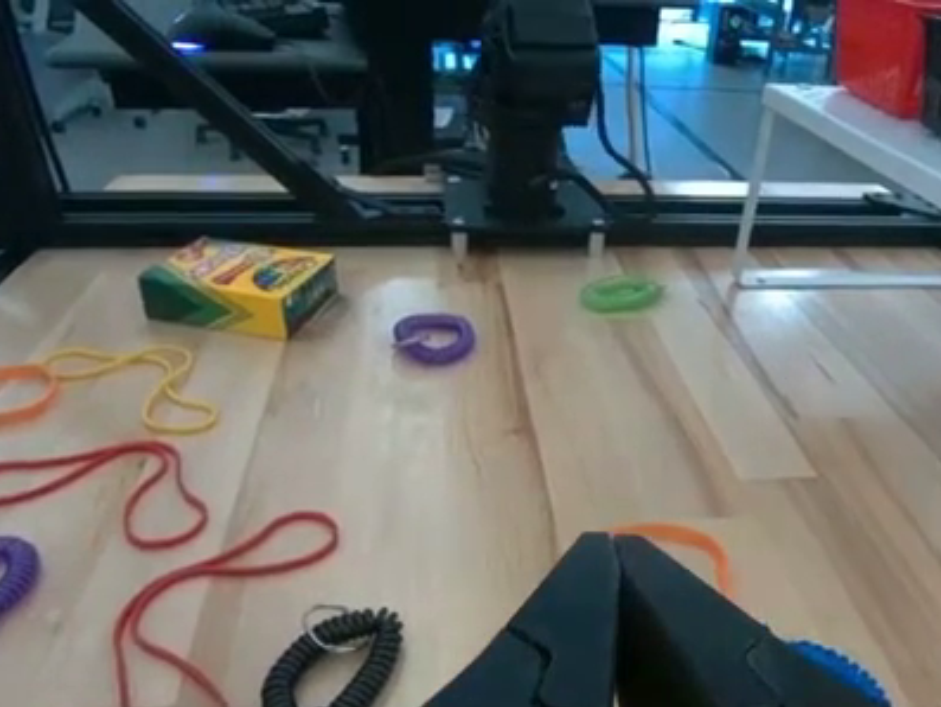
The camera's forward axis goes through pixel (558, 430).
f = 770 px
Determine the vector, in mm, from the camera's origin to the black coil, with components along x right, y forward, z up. (-66, 272, -68)
